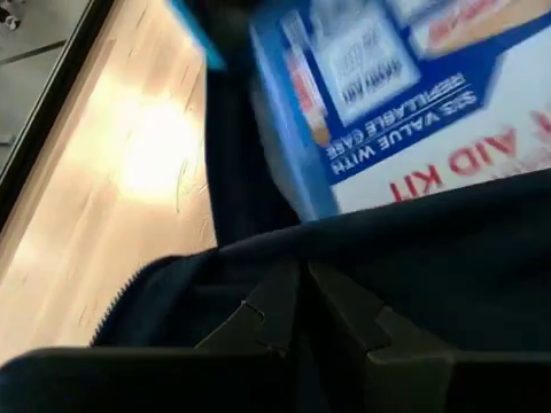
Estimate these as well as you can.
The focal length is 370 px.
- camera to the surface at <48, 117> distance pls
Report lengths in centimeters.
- around 43.5 cm
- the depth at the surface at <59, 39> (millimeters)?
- around 3048 mm
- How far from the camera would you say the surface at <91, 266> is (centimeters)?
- around 29.4 cm
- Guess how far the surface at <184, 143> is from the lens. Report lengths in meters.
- around 0.292 m
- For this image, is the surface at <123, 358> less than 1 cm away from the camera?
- no
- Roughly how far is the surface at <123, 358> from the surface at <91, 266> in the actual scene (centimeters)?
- around 29.6 cm
